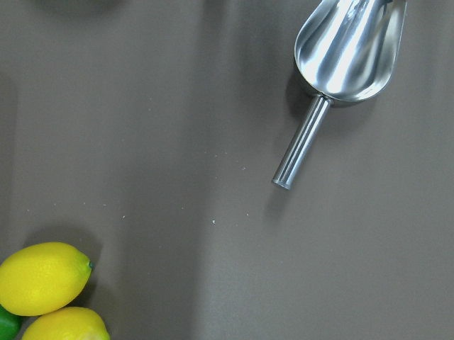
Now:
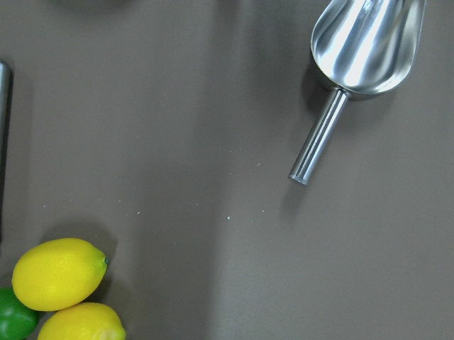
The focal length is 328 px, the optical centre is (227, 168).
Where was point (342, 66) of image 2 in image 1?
[325, 73]
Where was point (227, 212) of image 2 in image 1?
[212, 215]
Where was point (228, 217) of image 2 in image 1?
[213, 221]
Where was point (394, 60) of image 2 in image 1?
[375, 68]
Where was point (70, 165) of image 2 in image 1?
[54, 168]
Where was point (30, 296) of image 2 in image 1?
[13, 301]
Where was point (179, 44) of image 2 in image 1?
[165, 48]
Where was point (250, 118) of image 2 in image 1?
[235, 123]
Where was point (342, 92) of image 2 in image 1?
[324, 99]
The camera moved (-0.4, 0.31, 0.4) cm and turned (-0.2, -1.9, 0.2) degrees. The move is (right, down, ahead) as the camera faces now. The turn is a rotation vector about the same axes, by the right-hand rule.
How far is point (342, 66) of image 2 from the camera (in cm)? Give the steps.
Same point in image 1: (325, 73)
Lens distortion: small
With the camera's turn undone = (325, 73) rotated by (0.2, 1.9, -0.2) degrees = (337, 70)
Shift in x = 337 - 342 = -5 px, too small to triangulate
Depth by eye: about 31.5 cm
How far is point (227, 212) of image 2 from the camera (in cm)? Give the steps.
Same point in image 1: (212, 215)
Lens distortion: small
With the camera's turn undone = (212, 215) rotated by (0.2, 1.9, -0.2) degrees = (223, 214)
Shift in x = 223 - 227 = -4 px, too small to triangulate
Depth by eye: about 34.8 cm
